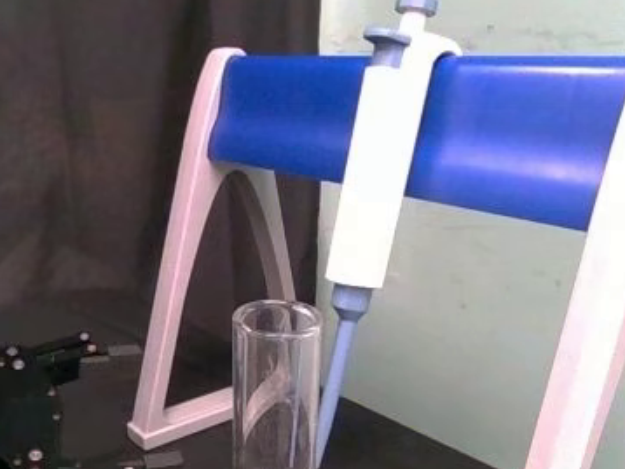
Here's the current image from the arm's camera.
Out of the point at (48, 283) and the point at (350, 222), which is closer in?
=> the point at (350, 222)
How far is the point at (48, 283) away from the point at (421, 37)?
=> around 586 millimeters
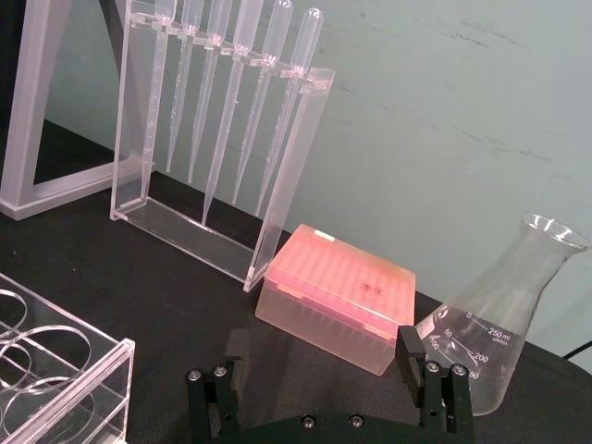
Out of the point at (565, 229) and the point at (328, 112), which is closer in?
=> the point at (565, 229)
How far is the point at (284, 388) away from the point at (452, 258)?
=> around 539 millimeters
